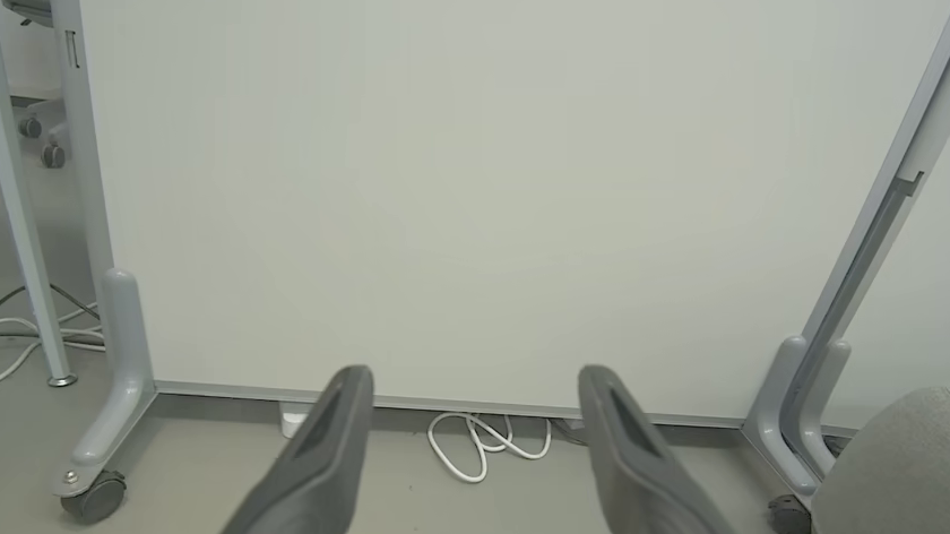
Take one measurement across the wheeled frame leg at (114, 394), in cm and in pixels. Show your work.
True size ~ 28.3 cm
Opposite edges: (82, 521), (139, 297)
Size in the image = sqrt((139 - 82)**2 + (521 - 297)**2) = 231 px
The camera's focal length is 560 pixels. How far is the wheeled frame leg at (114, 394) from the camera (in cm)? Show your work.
Depth = focal length * true size / size in the image = 560 * 28.3 / 231 = 68.6 cm
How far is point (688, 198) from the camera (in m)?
0.722
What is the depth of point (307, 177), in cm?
65.8
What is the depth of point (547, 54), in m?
0.618
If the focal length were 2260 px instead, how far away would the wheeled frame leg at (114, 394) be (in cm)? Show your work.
Depth = focal length * true size / size in the image = 2260 * 28.3 / 231 = 276.9 cm
